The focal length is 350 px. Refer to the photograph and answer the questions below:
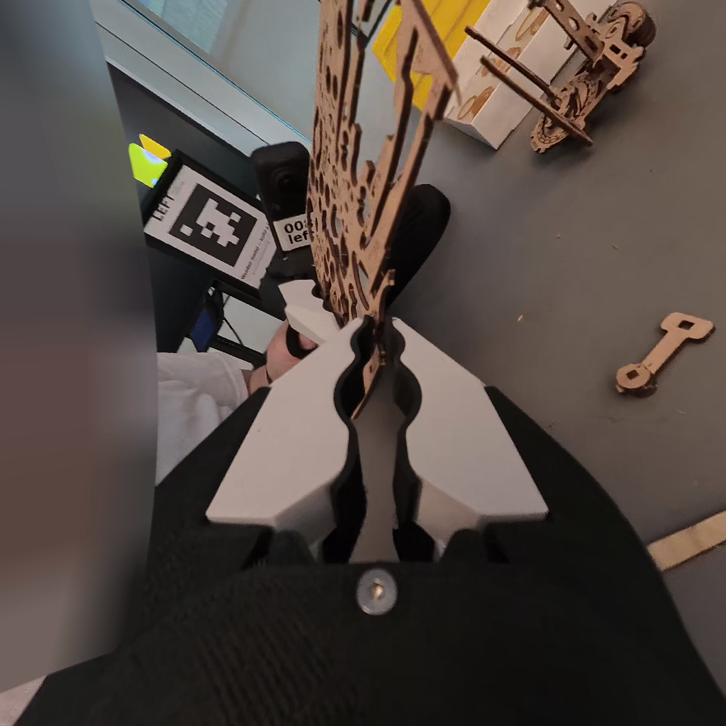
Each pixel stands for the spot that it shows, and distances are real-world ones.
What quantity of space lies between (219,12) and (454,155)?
2.80m

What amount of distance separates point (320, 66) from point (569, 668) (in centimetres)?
21.2

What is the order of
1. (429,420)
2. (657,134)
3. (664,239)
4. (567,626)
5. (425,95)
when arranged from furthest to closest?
(425,95) > (657,134) > (664,239) > (429,420) > (567,626)

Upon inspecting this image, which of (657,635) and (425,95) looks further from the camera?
(425,95)

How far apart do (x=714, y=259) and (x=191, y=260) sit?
890mm

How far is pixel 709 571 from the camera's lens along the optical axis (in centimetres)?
9.6

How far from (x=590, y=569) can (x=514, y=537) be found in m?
0.01

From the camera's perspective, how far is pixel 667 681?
0.140 feet

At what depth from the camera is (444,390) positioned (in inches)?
3.66

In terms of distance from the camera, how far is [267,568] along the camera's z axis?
0.183 ft

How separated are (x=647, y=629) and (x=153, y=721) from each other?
6.4 centimetres

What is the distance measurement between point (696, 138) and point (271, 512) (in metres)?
0.22

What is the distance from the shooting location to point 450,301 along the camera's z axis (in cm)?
25.8

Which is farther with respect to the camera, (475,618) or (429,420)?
(429,420)

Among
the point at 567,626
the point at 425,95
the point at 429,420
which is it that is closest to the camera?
the point at 567,626

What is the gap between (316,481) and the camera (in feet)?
0.24

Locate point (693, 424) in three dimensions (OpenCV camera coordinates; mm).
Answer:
(110, 20, 110)

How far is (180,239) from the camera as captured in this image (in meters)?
0.81

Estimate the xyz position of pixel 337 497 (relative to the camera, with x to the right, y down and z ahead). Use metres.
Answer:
(-0.005, 0.026, 0.071)

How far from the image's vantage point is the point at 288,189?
26.5 centimetres

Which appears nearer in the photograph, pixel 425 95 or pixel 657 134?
pixel 657 134

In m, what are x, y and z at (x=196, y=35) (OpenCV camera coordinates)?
(-1.047, -2.083, 2.189)

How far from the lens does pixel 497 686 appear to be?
43mm
